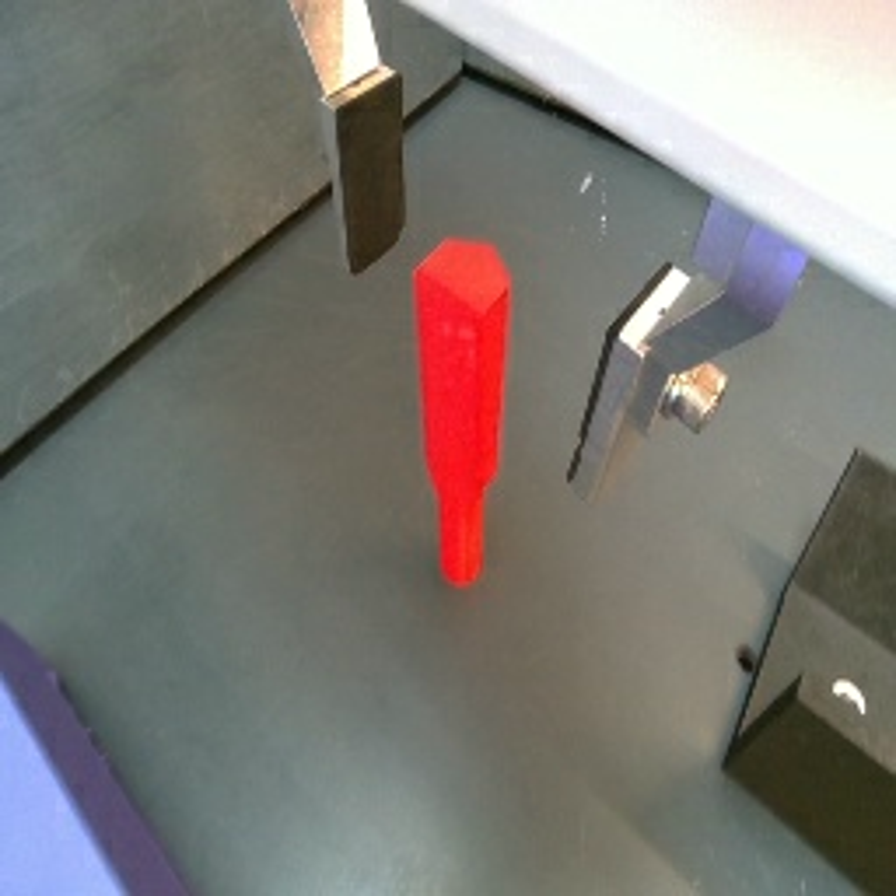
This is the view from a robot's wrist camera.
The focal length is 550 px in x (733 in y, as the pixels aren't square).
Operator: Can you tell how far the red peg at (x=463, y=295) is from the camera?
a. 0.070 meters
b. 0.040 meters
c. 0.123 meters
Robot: c
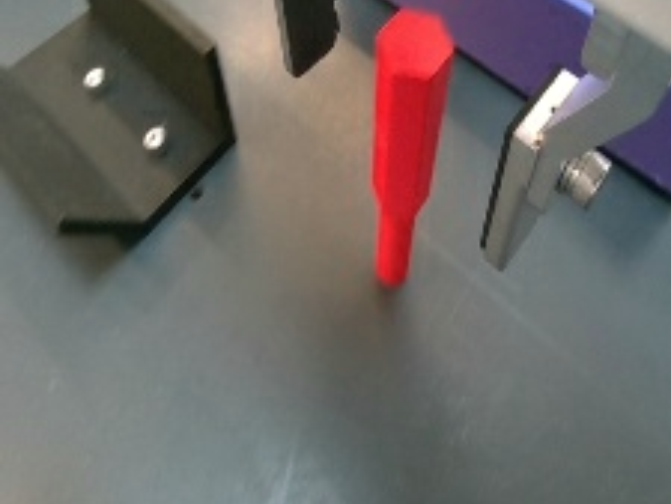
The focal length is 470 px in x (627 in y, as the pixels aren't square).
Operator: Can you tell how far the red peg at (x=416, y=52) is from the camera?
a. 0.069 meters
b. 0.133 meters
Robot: b
